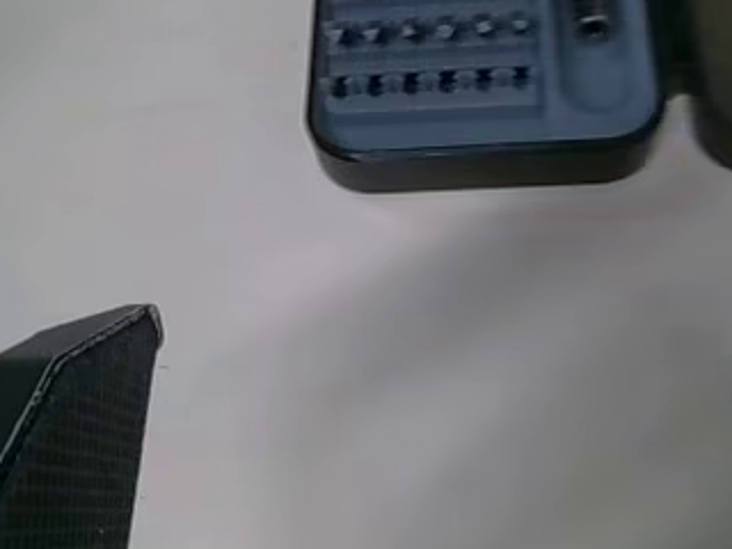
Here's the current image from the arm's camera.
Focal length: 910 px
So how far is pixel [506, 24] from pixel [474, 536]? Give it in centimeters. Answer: I get 11.6 cm.
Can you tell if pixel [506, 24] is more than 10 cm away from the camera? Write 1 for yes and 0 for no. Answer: 1
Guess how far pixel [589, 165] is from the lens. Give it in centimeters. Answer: Depth: 19.8 cm.
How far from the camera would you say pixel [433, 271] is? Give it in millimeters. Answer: Pixel [433, 271] sits about 199 mm away.
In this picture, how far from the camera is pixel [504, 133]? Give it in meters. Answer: Somewhere near 0.196 m.
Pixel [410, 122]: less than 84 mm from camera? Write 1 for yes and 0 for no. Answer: 0
